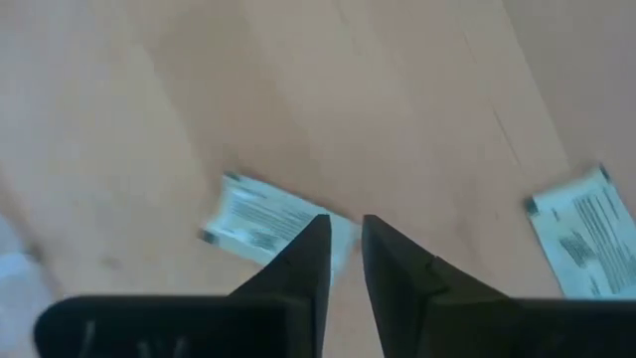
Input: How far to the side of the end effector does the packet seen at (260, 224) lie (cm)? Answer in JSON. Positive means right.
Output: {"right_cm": -3.5}
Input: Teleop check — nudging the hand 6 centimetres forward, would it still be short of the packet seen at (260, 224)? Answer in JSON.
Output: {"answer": false}
